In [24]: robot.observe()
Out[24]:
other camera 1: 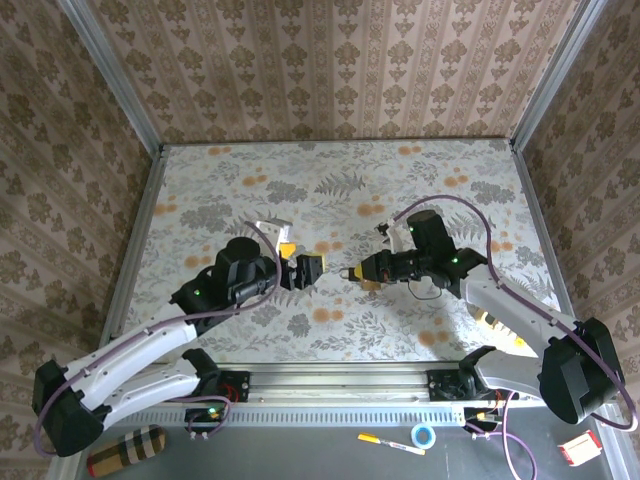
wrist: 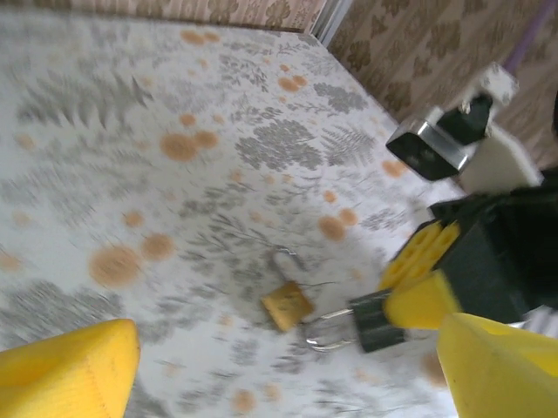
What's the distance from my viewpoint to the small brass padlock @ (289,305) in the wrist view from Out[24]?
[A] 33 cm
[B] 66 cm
[A]
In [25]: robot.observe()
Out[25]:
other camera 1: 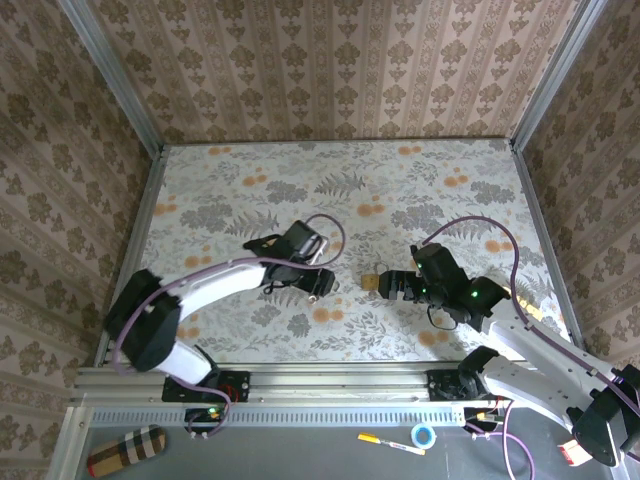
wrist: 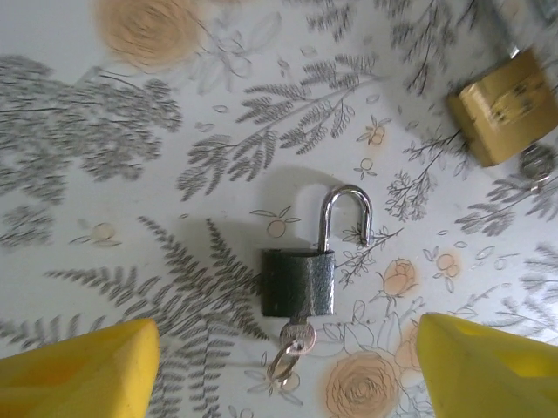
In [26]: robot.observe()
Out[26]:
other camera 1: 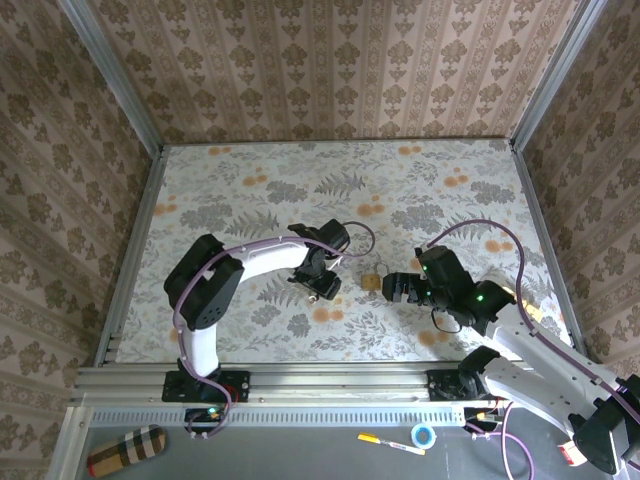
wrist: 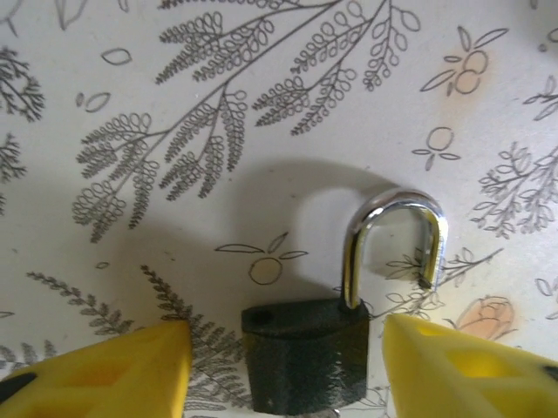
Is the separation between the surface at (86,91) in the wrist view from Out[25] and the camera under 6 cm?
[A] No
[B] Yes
[A]
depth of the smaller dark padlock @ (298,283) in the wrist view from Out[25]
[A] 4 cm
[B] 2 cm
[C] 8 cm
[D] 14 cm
[D]
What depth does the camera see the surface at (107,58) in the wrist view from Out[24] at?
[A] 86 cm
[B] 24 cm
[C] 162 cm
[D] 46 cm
[D]
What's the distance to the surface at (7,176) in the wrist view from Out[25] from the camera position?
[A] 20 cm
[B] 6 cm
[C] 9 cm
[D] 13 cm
[D]
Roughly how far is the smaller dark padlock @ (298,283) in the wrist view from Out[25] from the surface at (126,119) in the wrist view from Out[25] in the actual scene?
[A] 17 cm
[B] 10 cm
[B]
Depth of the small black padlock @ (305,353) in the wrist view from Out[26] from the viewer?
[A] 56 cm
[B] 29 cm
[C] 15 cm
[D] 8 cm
[D]
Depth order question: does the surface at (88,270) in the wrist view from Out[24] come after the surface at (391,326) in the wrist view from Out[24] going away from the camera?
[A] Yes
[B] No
[A]
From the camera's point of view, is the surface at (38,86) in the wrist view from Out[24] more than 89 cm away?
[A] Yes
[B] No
[B]
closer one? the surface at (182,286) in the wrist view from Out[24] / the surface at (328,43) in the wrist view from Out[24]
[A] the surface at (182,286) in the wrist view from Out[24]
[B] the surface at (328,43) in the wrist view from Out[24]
[A]
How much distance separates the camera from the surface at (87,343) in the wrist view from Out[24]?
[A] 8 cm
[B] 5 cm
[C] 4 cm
[A]
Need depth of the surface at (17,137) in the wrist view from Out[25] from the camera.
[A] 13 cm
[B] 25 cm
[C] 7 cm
[A]
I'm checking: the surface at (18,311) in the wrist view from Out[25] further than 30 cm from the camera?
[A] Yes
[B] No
[B]
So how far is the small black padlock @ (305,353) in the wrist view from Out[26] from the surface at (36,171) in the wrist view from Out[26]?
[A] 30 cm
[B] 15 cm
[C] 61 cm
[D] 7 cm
[D]
